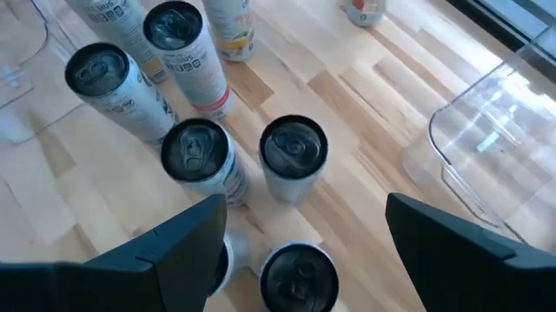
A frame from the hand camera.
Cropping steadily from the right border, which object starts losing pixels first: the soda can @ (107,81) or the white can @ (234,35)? the white can
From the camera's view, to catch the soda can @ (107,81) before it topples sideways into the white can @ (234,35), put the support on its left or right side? right
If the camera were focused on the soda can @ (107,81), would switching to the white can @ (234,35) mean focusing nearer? no
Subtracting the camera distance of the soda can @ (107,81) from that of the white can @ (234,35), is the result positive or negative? positive
